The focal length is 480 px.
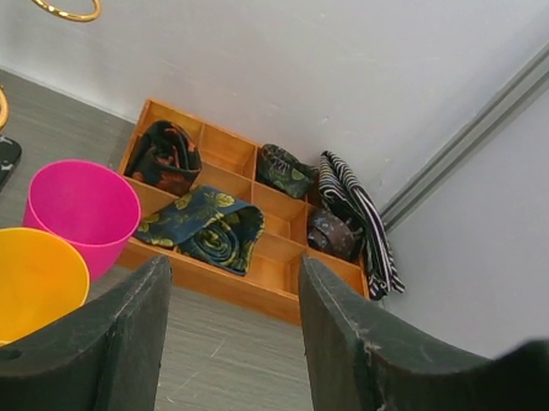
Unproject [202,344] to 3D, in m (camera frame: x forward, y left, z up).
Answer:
(0.514, 0.078, -0.150)

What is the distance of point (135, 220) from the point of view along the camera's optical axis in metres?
0.372

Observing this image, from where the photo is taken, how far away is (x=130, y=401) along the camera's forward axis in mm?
93

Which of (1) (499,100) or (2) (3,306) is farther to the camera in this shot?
(1) (499,100)

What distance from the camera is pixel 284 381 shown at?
0.536 metres

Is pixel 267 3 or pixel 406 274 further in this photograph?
pixel 406 274

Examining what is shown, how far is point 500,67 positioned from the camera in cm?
67.0

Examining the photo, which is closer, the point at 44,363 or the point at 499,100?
the point at 44,363

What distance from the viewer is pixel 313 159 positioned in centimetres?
77.7

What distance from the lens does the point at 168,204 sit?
56.9cm

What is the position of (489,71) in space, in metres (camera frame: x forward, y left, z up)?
(0.673, -0.291, 0.182)

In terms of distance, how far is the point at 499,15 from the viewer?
62.0 cm

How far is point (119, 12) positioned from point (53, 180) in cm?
33.9

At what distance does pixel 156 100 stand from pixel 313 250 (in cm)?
30.3

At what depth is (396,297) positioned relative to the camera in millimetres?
763

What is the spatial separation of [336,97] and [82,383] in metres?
0.670

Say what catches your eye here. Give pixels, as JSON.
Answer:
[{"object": "pink glass", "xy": [83, 212]}, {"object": "orange glass", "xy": [14, 286]}]

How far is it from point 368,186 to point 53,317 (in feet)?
1.890
